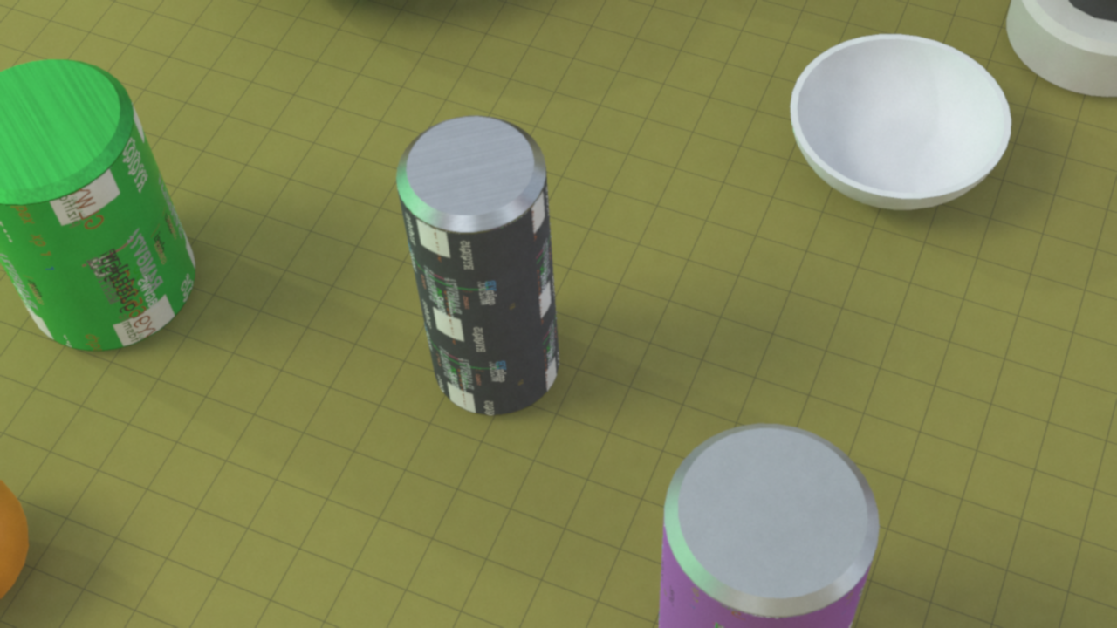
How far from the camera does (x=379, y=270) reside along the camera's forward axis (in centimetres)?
66.9

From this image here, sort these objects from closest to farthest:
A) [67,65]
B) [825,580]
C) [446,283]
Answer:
1. [825,580]
2. [446,283]
3. [67,65]

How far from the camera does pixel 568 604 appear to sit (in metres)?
0.577

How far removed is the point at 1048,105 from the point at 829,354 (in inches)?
7.05

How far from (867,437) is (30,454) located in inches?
13.59

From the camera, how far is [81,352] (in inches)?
25.61

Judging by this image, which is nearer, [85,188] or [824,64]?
[85,188]

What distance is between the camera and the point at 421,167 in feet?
1.731

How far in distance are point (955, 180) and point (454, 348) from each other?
248 millimetres

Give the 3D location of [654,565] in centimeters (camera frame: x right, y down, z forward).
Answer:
(3.7, 9.8, 58.5)

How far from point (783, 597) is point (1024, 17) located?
374 mm

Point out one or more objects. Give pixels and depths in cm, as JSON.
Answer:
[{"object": "bowl", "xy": [899, 120], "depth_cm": 70.1}]

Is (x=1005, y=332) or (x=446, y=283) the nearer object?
(x=446, y=283)

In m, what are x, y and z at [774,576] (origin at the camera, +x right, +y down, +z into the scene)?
(0.065, 0.079, 0.450)

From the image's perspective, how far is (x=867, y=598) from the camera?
57.4 cm

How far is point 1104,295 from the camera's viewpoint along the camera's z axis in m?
0.648

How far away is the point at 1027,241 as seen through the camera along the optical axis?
665 millimetres

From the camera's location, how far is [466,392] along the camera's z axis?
0.609m
